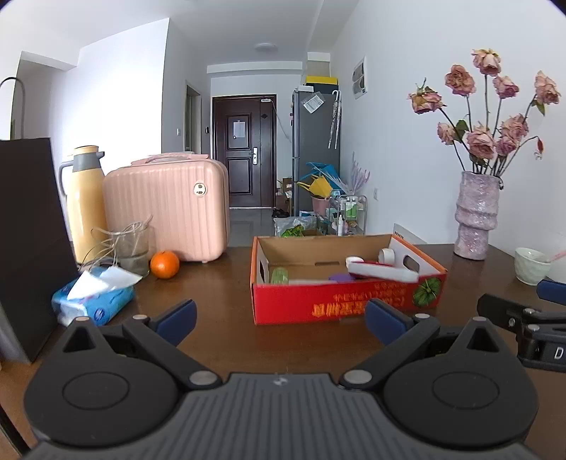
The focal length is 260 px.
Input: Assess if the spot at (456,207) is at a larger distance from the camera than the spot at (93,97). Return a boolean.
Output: False
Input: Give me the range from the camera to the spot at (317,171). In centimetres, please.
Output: 283 centimeters.
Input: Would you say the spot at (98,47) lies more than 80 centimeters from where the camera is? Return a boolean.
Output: True
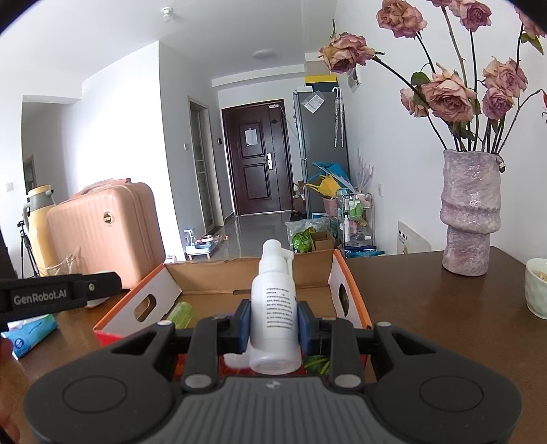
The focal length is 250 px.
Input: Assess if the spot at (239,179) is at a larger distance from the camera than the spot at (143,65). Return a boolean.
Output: True
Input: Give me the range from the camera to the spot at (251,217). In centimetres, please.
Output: 472 centimeters.
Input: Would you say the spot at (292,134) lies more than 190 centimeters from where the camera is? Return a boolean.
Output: True
